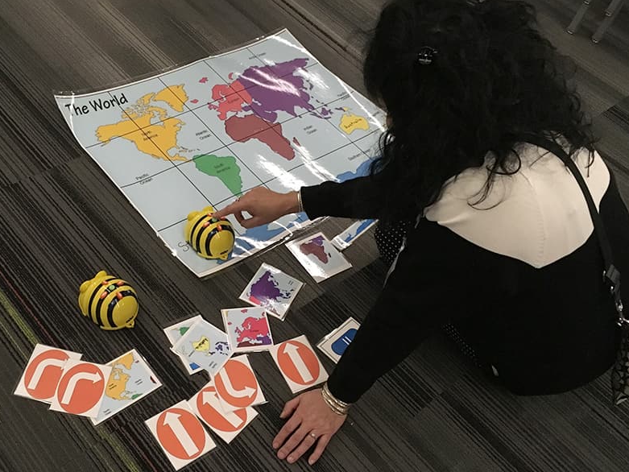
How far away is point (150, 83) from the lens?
1789 mm

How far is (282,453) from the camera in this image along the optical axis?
4.04 ft

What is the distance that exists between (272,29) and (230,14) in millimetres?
143

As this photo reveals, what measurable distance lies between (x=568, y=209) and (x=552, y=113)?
0.13m

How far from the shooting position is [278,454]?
1231mm

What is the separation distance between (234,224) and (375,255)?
33 cm

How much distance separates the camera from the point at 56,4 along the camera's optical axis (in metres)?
1.96

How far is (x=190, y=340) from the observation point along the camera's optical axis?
4.42 ft

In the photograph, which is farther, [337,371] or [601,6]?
[601,6]

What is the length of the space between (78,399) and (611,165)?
1528 millimetres

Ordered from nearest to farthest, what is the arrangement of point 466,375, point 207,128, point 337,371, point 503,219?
point 503,219 < point 337,371 < point 466,375 < point 207,128

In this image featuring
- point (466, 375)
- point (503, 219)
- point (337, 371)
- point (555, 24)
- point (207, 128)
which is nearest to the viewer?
point (503, 219)

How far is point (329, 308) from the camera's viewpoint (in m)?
1.46

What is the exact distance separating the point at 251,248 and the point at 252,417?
39 cm

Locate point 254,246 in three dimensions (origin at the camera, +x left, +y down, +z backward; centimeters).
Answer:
(13, 2, -152)

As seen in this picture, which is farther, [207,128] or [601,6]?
[601,6]

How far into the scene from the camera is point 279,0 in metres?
2.16

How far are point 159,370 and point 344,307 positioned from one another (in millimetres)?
411

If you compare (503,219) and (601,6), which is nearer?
(503,219)

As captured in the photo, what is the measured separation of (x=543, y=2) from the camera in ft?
8.07

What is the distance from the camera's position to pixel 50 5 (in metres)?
1.96

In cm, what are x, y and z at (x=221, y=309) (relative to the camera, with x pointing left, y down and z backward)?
(19, 15, -140)

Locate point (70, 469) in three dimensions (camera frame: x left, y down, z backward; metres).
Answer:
(0.42, 0.40, -1.16)
